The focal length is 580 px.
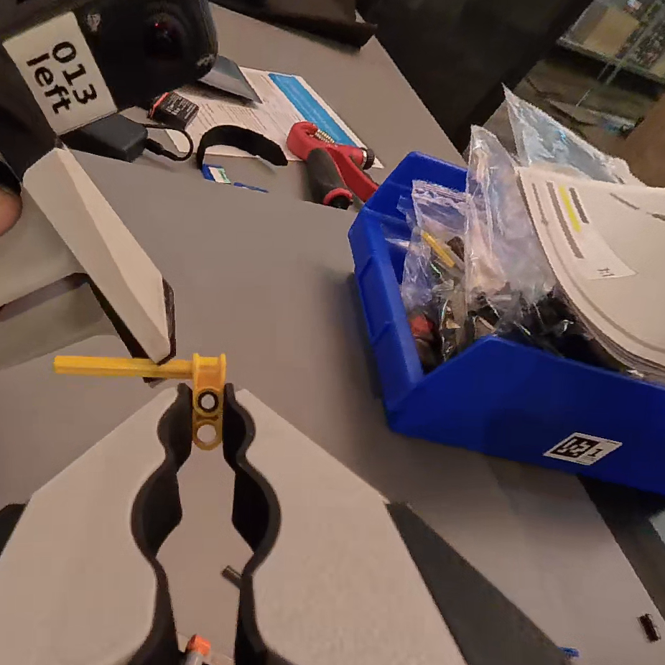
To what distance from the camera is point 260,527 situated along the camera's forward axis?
97mm

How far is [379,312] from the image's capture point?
1.430ft

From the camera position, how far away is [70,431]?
0.292 meters

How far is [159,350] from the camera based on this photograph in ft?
0.461

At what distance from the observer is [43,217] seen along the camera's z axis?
0.521 feet

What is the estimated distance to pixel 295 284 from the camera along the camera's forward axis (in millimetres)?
494

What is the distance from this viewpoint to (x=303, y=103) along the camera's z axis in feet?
2.721

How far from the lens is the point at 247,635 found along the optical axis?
6.8 cm

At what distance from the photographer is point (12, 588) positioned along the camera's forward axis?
66 millimetres
